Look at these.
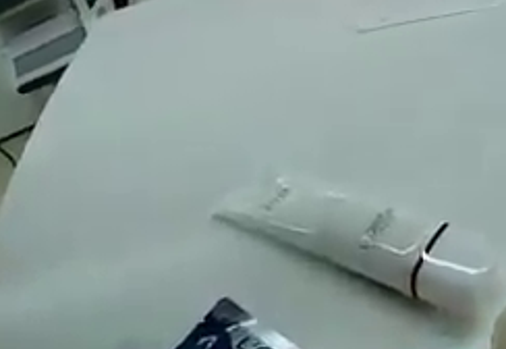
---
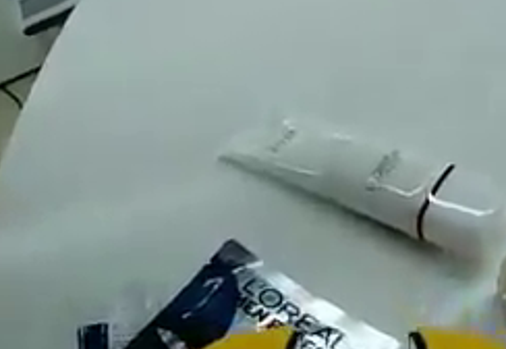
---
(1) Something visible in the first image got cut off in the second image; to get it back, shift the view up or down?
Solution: Up.
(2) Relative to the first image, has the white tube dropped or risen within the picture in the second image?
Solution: Risen.
